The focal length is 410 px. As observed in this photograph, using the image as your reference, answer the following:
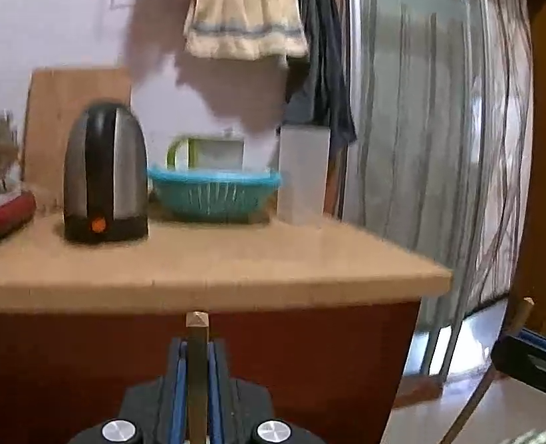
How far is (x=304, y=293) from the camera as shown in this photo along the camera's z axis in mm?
539

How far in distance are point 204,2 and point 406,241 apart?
3.904 feet

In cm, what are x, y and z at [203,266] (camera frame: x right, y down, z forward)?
(-9.5, 6.0, 55.0)

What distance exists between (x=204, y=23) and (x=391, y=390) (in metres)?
0.898

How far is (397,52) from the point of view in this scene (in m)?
1.479

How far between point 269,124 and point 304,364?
0.685 m

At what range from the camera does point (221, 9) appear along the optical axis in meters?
0.914

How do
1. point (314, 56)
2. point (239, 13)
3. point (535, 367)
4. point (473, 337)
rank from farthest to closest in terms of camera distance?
1. point (473, 337)
2. point (314, 56)
3. point (239, 13)
4. point (535, 367)

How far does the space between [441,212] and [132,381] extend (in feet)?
4.917

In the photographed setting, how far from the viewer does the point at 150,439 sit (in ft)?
0.246

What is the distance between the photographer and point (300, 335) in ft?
1.878

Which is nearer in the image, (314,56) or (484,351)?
(314,56)

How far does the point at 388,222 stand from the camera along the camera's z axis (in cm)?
158.7

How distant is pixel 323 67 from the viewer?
3.283 ft

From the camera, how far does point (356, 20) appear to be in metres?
1.210

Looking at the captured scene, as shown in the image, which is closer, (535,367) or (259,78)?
(535,367)

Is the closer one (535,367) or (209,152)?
(535,367)

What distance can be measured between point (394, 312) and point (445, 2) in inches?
59.97

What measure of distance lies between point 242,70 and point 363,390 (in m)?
0.815

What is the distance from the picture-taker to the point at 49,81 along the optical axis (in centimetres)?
84.6

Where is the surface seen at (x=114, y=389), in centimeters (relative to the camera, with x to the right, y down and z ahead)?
(-21.2, 23.0, 49.5)

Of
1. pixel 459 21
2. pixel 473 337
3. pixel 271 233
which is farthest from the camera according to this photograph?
pixel 473 337

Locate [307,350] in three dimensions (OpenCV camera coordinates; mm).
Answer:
(55, 186, 582)
